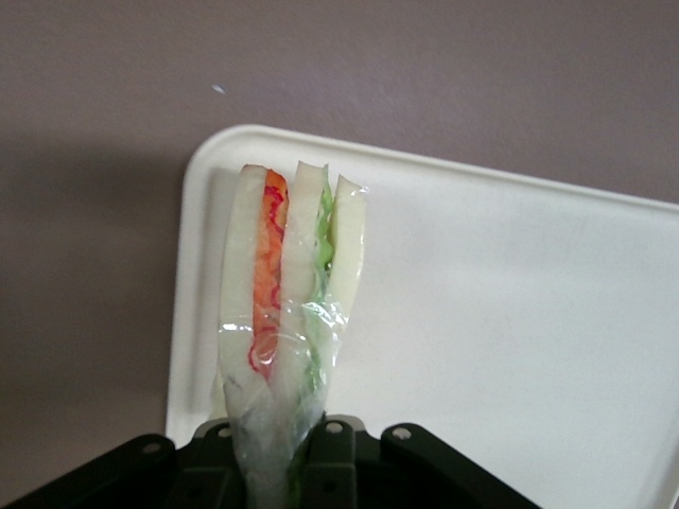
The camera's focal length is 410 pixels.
1. Please report the distance between the lens and the point at (390, 115). Measure in cm. Digits only.
21.9
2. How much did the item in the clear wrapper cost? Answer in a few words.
I can't tell from the photo.
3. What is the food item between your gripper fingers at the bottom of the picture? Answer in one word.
Sandwich
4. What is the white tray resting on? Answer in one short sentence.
The white tray is resting on a brownish-grey surface.
5. Would the sandwich at (292, 297) be more than 30 centimeters from the camera in this shot? (yes/no)
no
